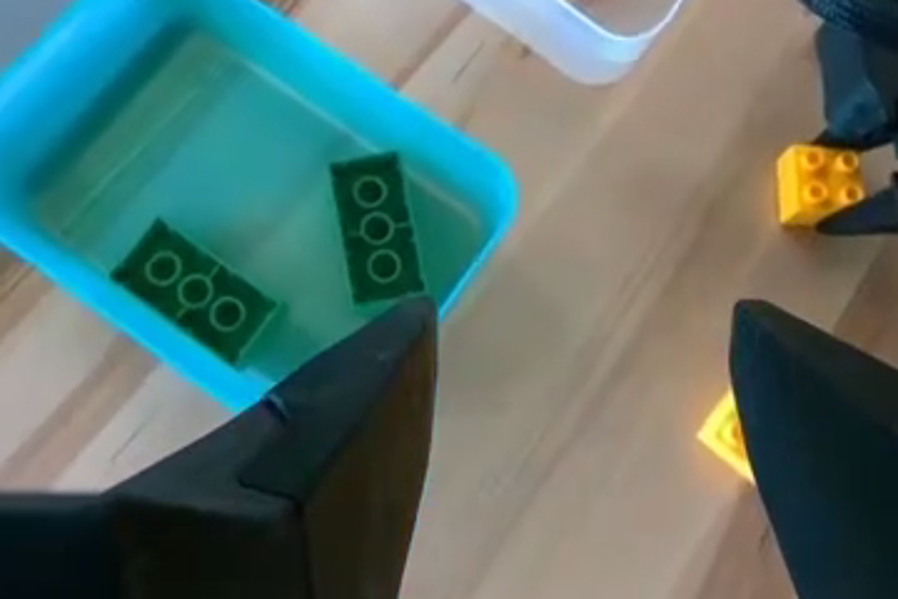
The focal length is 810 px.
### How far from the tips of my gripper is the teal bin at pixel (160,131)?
31.0 cm

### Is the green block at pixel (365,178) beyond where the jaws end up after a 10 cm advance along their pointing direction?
yes

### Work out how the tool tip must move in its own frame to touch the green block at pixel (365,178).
7.8 cm left, then 5.3 cm down, then 22.6 cm forward

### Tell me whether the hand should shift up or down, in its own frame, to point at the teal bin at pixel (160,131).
down

